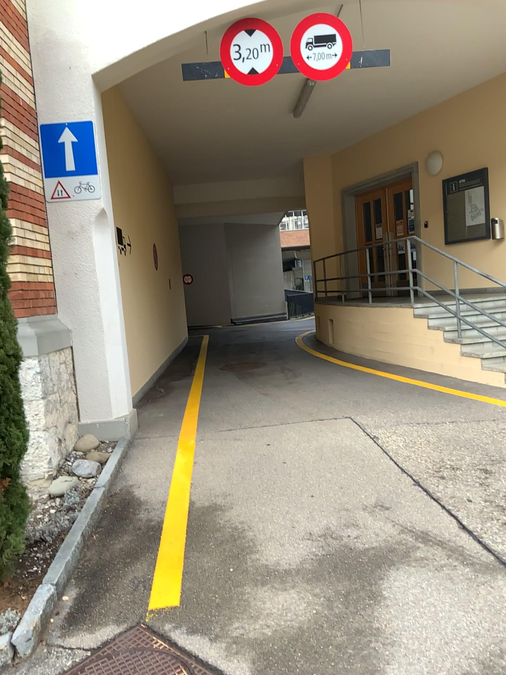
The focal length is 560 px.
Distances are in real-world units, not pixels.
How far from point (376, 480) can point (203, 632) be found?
188 cm

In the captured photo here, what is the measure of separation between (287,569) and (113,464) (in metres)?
2.10

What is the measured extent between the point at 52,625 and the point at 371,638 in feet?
4.90

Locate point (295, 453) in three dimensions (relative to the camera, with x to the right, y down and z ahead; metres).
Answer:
(0.36, 1.03, 4.67)

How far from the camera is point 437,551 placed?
2.99 m

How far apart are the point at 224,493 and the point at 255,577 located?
3.66 feet

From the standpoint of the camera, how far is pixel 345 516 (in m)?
3.50

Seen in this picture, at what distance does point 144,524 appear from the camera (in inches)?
143

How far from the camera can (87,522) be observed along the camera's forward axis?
3635 mm

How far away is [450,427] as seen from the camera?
4.93 m

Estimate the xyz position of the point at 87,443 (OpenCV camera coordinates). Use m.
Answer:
(-1.46, 1.00, 4.96)

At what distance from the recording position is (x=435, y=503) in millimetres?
3547

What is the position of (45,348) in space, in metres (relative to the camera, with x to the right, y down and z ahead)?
(-1.76, 0.15, 4.77)

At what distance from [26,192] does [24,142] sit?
0.38 meters

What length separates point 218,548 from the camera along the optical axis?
3.26m

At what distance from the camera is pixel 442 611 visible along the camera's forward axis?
98.3 inches

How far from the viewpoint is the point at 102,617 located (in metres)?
2.71
